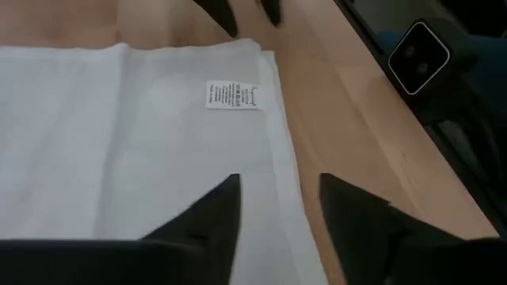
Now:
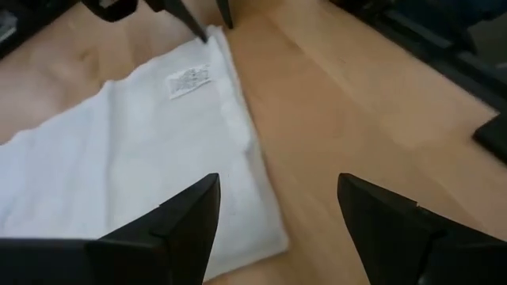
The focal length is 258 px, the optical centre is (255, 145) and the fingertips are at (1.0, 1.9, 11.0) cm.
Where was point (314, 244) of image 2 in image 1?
out of view
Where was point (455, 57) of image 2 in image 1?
[486, 189]
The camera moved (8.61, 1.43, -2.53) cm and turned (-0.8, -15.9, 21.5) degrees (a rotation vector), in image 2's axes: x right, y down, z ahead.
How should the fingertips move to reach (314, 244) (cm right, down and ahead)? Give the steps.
Match in image 1: out of view, so can't triangulate
Estimated depth ≈ 13.1 cm
Right of the camera = (x − centre x) × depth / focal length = (314 − 255) × 13.1 / 258 = 3.0 cm
Down from the camera = (y − centre y) × depth / focal length = (244 − 145) × 13.1 / 258 = 5.0 cm
Offset = (right, down, depth) − fingertips = (3.0, 5.0, 13.1) − (1.0, 1.9, 11.0) = (2.0, 3.1, 2.1) cm
If I closed now, would that point be between the fingertips? no
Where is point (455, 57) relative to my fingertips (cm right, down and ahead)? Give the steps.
Match in image 1: (486, 189)
Lens distortion: small
With the camera's turn undone = (486, 189) rotated by (0.8, 15.9, -21.5) degrees = (662, 63)
Parallax in x = 662 − 455 = 207 px
Pixels from centre = 662 − 255 = 407 px
Depth = (focal length × move right − pixels from centre × move ahead) / parallax = (258 × 8.61 − 407 × (-2.53)) / 207 = (2221.38 − (-1029.71)) / 207 = 3251.09 / 207 = 15.7 cm
Right of the camera ≈ 12.4 cm
Down from the camera ≈ -5.4 cm
Offset = (right, down, depth) − fingertips = (12.4, -5.4, 15.7) − (1.0, 1.9, 11.0) = (11.4, -7.3, 4.7) cm
If I closed now, would that point be between the fingertips? no
